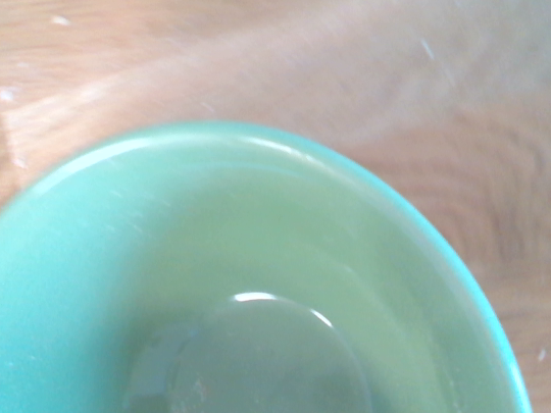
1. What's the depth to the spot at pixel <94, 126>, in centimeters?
23.2cm
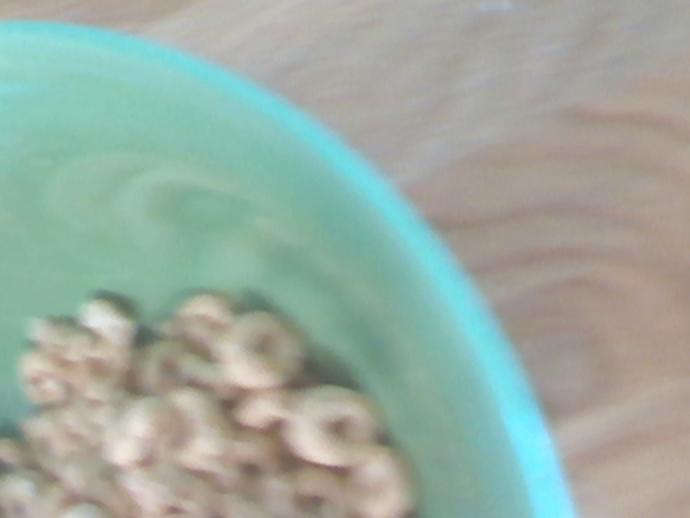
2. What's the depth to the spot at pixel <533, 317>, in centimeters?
20.7cm
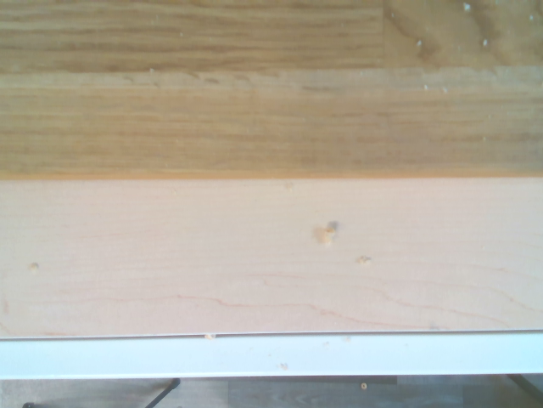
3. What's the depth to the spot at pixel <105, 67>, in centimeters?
25.7cm
